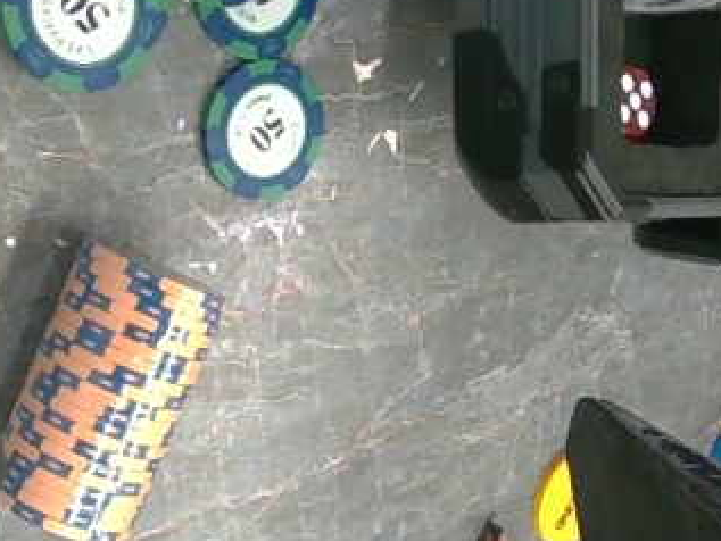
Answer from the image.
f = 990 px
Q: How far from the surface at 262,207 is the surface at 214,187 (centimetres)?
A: 1.8 centimetres
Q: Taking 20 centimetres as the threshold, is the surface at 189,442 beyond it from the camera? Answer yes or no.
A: yes
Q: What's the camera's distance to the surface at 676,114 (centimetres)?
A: 28.2 centimetres
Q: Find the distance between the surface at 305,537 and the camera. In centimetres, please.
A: 33.5 centimetres
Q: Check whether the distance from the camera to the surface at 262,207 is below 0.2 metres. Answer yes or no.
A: no
